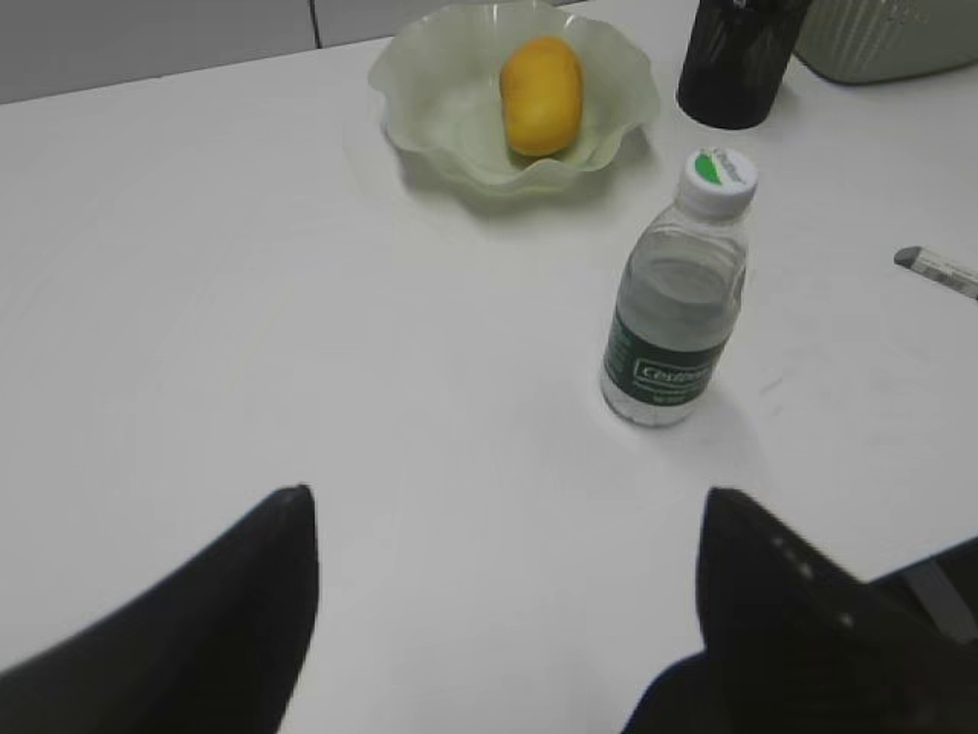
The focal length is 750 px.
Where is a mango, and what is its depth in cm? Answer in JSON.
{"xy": [541, 84], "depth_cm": 55.1}
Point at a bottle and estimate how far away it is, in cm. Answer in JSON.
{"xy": [677, 306], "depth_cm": 35.0}
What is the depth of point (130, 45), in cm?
60.2
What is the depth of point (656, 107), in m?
0.533
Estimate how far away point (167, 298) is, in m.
0.481
